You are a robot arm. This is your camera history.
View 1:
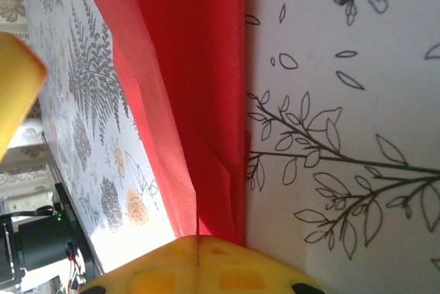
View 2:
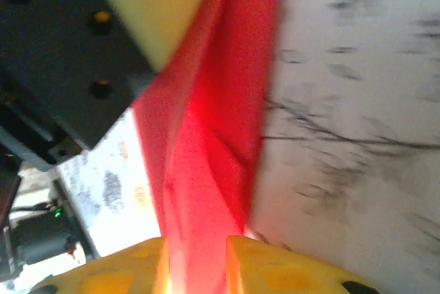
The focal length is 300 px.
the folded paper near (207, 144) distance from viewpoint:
10.2 cm
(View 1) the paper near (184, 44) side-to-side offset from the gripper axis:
0.4 cm left
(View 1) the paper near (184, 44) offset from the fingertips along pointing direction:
0.9 cm
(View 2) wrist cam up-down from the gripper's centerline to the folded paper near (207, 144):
2.6 cm up
